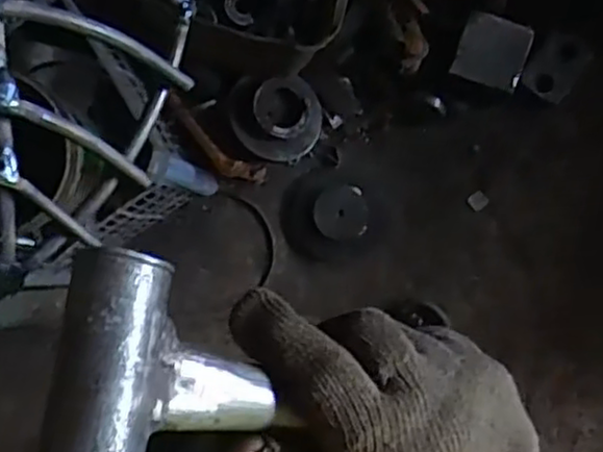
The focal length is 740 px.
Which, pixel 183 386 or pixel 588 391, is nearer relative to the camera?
pixel 183 386

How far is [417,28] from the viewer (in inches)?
39.63

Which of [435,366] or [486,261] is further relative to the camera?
[486,261]

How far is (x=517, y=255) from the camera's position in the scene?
44.33 inches

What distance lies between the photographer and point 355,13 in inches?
41.17

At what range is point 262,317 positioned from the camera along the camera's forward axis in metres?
0.273

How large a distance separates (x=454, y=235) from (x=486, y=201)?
0.239ft

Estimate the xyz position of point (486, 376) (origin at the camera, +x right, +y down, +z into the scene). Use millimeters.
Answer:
(72, 59, 283)

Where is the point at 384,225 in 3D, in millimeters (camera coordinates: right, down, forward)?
(128, -1, 1131)

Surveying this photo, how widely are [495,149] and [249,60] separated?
39.2 cm

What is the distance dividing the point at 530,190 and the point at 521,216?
0.042 m

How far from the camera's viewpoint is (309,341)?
0.855 feet

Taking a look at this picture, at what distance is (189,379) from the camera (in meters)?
0.240

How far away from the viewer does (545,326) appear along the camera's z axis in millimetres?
1104

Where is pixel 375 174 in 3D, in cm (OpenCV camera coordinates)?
(11.3, -7.9, 112.1)

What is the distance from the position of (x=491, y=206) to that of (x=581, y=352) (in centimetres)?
25.8

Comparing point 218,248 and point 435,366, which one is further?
point 218,248

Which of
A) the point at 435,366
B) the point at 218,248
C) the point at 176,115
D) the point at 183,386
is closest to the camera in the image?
the point at 183,386

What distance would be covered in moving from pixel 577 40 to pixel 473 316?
44.1 centimetres

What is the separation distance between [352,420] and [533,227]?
93.9 cm

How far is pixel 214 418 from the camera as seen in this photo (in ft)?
0.800

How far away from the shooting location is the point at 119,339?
0.218m

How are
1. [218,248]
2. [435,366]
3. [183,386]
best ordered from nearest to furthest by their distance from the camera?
1. [183,386]
2. [435,366]
3. [218,248]
